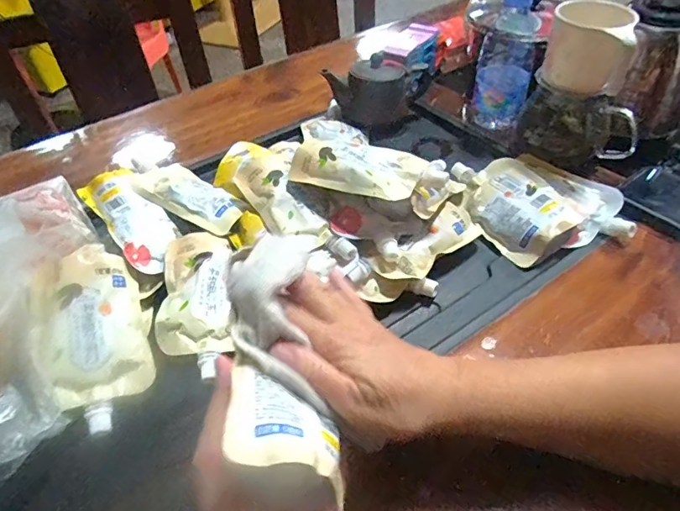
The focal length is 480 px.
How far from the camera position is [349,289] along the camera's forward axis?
0.378 m

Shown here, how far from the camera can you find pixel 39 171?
128.9 centimetres

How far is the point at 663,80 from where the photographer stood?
0.600 metres

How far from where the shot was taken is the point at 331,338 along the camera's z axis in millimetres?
300

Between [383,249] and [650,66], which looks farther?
[650,66]

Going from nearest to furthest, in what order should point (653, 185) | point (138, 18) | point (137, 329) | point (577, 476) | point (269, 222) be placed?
point (577, 476), point (137, 329), point (269, 222), point (653, 185), point (138, 18)

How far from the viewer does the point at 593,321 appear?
1.359ft

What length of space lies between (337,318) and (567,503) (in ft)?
0.637

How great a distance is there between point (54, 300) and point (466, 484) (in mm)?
349

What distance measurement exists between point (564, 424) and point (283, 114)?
0.565m

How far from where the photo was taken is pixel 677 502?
0.297 metres

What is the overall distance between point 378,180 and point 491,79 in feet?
0.848

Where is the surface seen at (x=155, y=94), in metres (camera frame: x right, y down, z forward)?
(-0.423, -0.369, 1.092)

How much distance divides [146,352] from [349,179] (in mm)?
237

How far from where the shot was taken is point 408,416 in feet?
0.925

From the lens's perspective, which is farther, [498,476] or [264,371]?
[498,476]

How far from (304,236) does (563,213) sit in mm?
257

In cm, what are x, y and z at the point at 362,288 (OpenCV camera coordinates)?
(2.1, 3.1, 44.4)

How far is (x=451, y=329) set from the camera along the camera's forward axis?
427 millimetres

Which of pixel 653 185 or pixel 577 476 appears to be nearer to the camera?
pixel 577 476

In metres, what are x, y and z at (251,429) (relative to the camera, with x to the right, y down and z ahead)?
(-0.044, 0.086, 0.235)

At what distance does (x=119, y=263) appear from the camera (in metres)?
0.436

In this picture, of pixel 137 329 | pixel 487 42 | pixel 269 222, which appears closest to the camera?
pixel 137 329
